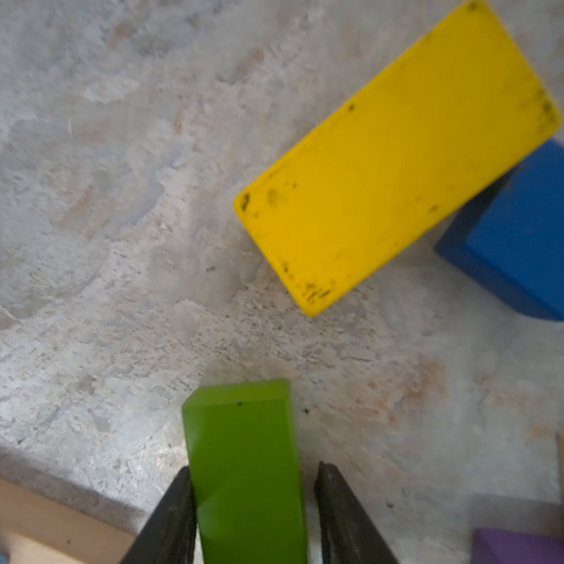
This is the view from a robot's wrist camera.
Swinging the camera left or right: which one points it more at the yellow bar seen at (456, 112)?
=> right
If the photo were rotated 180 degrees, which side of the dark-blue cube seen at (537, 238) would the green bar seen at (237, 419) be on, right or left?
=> right
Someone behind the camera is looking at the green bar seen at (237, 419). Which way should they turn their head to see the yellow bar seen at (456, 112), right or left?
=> right
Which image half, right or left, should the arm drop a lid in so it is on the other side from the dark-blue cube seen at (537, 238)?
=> left
